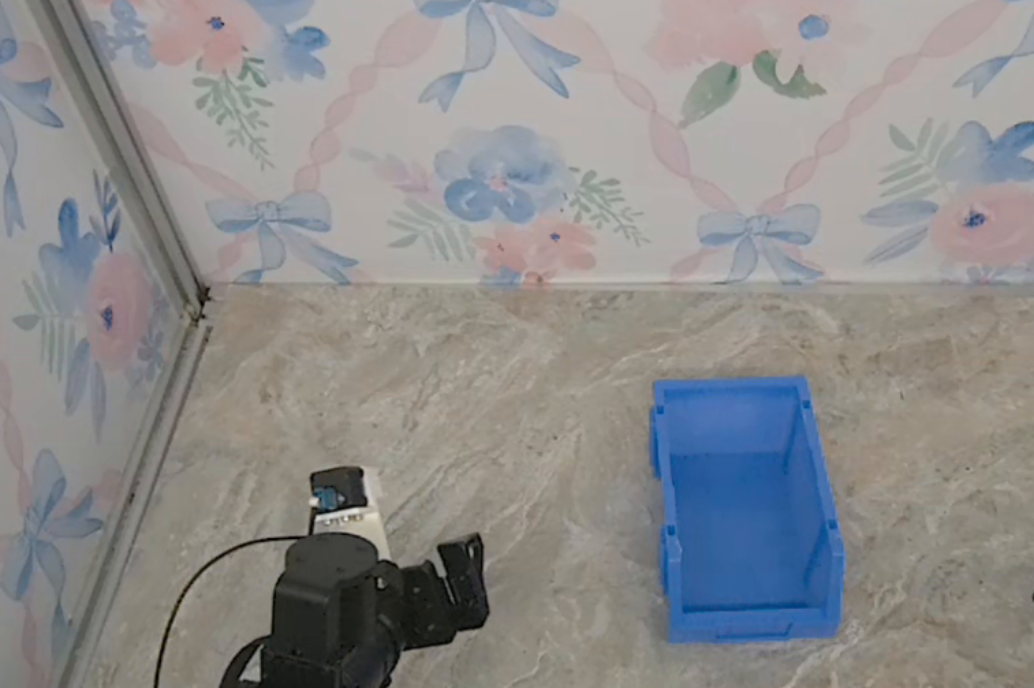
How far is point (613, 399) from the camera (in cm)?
112.8
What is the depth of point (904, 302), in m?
1.217
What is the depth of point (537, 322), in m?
1.193
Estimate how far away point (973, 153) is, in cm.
111.4
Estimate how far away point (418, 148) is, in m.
1.107
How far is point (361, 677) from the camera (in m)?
0.662
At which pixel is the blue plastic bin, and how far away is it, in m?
(747, 520), 1.047 m
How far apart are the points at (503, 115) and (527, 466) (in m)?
0.370
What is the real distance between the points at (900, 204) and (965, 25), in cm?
22.0
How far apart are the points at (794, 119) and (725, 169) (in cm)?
9.5
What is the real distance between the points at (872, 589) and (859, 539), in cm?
5.5
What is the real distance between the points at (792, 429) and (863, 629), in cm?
20.4
